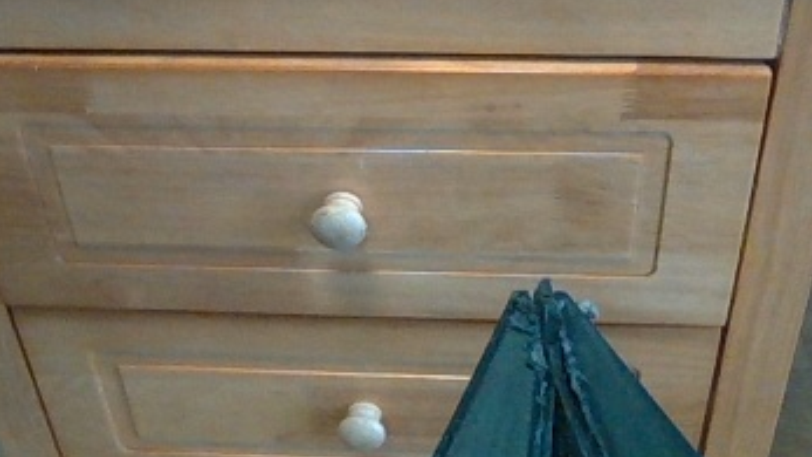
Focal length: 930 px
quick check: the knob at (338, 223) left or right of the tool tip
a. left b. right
a
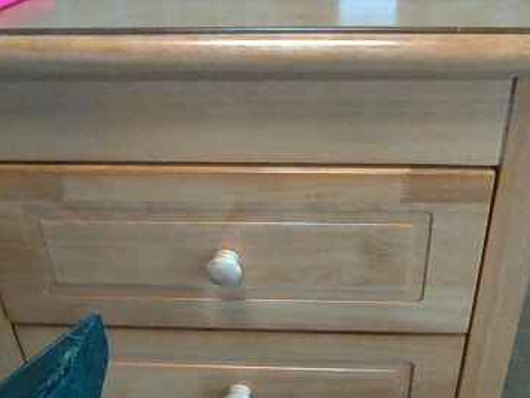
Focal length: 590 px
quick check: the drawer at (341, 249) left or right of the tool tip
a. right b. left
a
